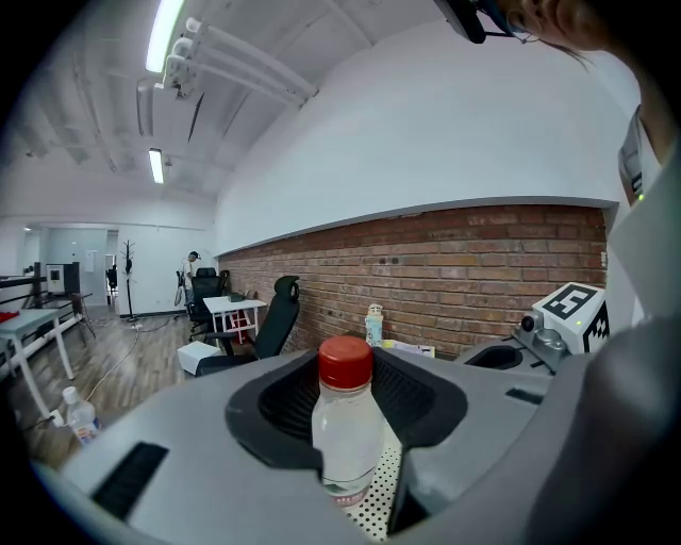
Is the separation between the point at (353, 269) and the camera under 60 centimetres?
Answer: Nope.
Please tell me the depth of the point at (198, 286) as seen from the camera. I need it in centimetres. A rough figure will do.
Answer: 221 centimetres.
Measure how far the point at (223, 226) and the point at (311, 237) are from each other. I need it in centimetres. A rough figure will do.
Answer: 264 centimetres.
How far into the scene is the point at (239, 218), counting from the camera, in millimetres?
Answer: 2032 millimetres.
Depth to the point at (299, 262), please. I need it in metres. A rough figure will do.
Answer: 1.33 metres.
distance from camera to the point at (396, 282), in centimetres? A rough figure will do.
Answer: 82 centimetres.
